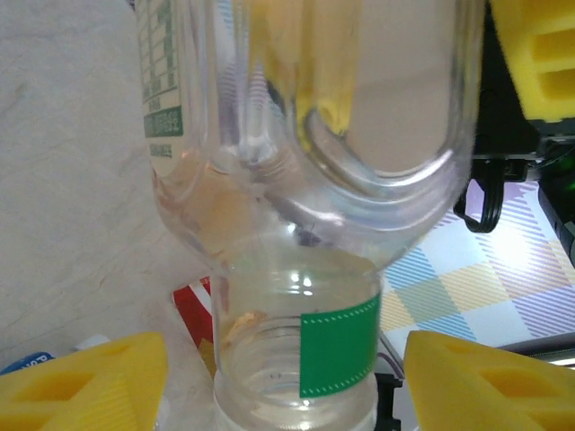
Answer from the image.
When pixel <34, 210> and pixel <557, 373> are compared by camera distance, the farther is pixel <34, 210>.
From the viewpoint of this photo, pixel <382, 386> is 379mm away.
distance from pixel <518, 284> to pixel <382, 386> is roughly 363mm
